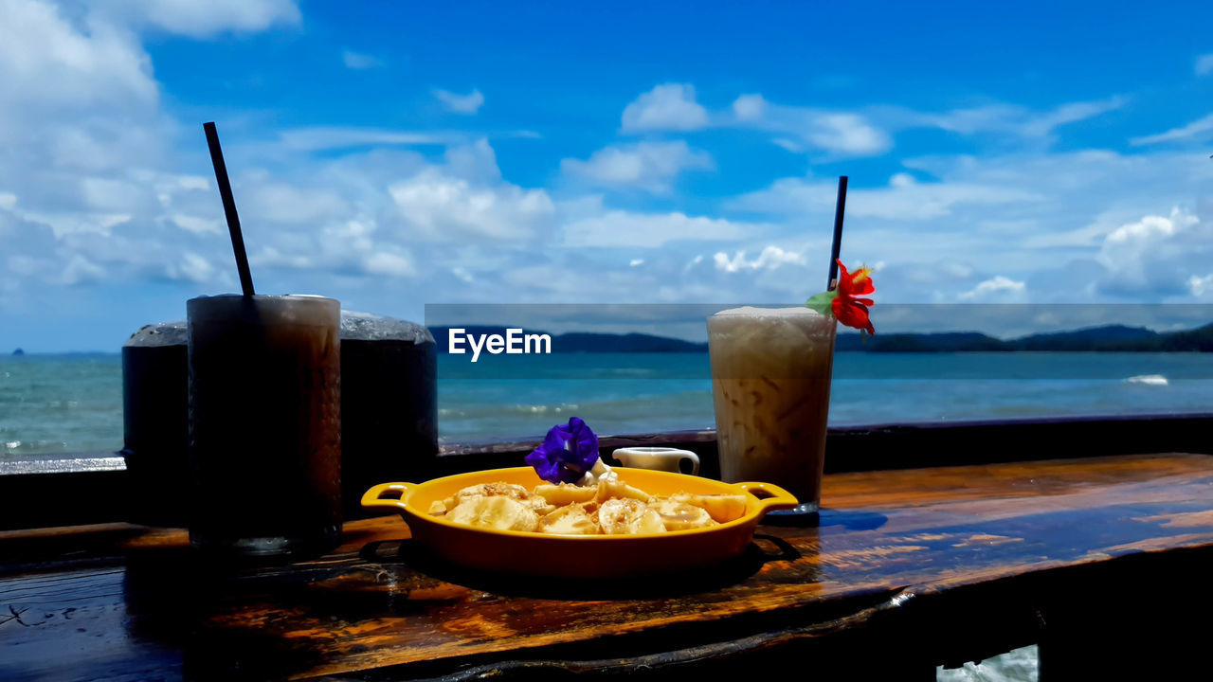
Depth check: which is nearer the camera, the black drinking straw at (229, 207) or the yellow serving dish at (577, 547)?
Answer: The nearer one is the yellow serving dish.
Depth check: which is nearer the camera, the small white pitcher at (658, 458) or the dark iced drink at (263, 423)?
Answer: The nearer one is the dark iced drink.
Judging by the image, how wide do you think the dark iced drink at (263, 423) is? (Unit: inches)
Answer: 3.5 inches, roughly.
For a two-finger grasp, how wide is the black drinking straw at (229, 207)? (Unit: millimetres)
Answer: The black drinking straw at (229, 207): about 7 millimetres.
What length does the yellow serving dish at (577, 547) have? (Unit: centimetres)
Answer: 23.0 centimetres, roughly.
